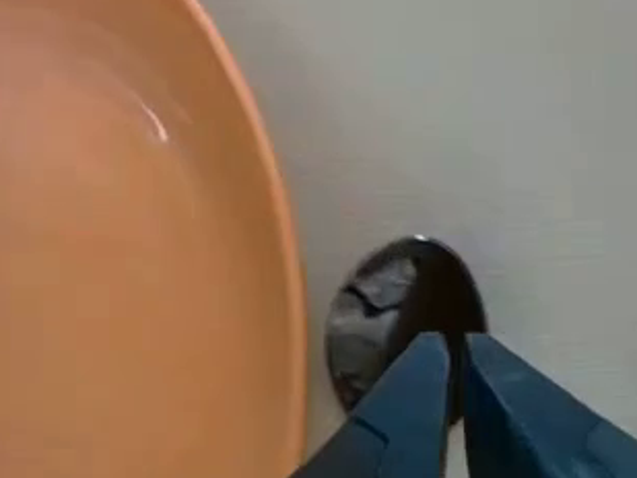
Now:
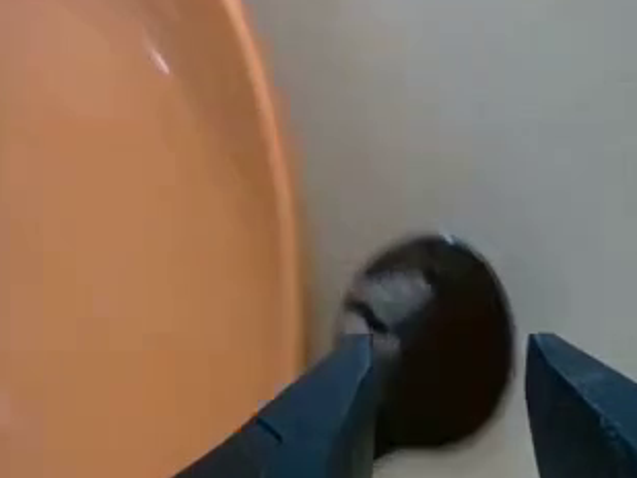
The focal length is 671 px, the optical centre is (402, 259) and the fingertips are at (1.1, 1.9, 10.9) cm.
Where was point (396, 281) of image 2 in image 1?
[385, 273]
